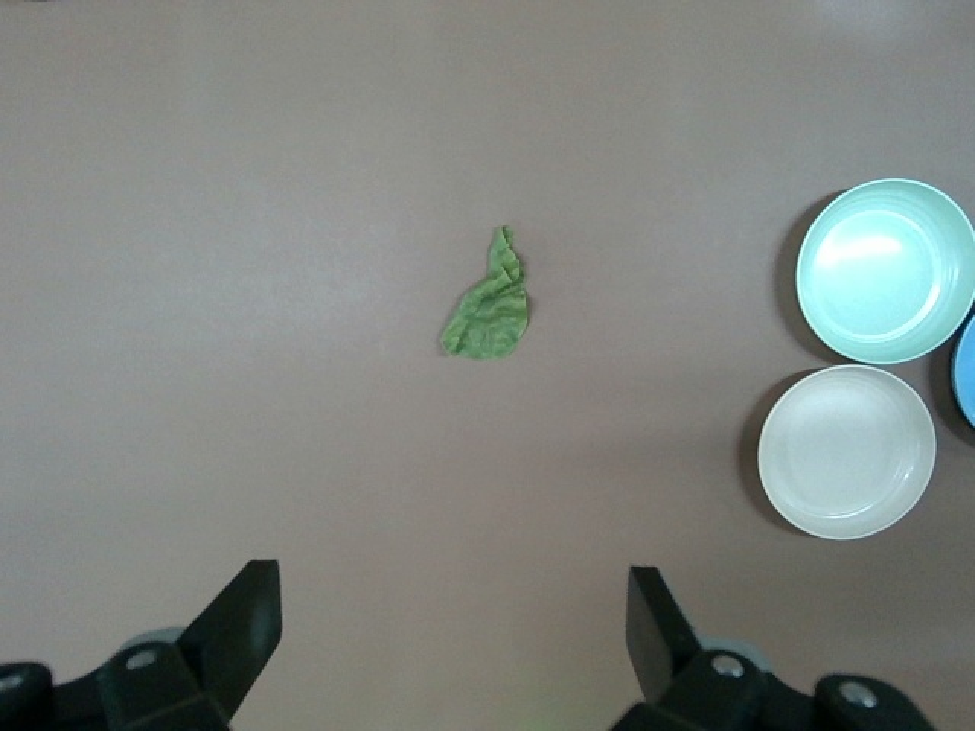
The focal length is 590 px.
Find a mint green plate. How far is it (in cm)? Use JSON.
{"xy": [885, 270], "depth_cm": 64.9}
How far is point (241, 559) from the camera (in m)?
0.687
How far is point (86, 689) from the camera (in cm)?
10.3
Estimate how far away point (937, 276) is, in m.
0.648
